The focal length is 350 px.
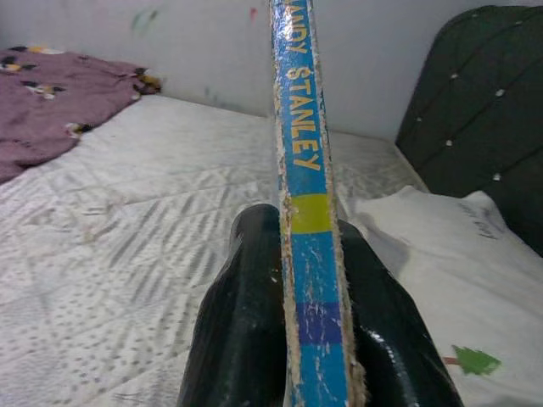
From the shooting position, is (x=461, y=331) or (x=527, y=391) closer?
(x=527, y=391)

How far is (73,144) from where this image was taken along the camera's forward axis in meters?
0.946

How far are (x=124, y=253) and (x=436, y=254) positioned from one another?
544 millimetres

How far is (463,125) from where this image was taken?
1.008 m

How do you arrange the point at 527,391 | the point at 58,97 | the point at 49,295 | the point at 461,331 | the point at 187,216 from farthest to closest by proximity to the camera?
the point at 58,97 → the point at 187,216 → the point at 49,295 → the point at 461,331 → the point at 527,391

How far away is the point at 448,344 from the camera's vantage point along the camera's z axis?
445mm

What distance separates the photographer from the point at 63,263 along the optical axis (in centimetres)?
58.8

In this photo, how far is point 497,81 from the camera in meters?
0.897

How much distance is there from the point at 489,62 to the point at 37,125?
49.82 inches

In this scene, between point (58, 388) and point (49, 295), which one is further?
point (49, 295)

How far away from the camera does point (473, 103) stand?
3.218ft

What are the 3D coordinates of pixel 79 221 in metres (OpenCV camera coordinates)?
(-0.383, 0.038, 0.686)

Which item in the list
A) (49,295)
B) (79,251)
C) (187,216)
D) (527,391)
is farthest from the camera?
(187,216)

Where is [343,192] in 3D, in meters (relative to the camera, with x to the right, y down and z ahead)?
(0.208, -0.029, 1.010)

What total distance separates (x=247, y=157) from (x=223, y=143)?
4.57 inches

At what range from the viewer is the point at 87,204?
0.737 m

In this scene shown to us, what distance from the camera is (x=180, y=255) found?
65.6 cm

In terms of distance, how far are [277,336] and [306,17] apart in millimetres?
75

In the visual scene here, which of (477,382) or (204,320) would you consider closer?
(204,320)

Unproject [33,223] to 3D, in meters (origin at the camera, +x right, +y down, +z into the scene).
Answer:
(-0.455, 0.040, 0.658)

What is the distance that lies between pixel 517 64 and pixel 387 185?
45.8 cm

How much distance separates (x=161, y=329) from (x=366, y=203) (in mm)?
517

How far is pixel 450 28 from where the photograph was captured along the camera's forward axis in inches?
47.81
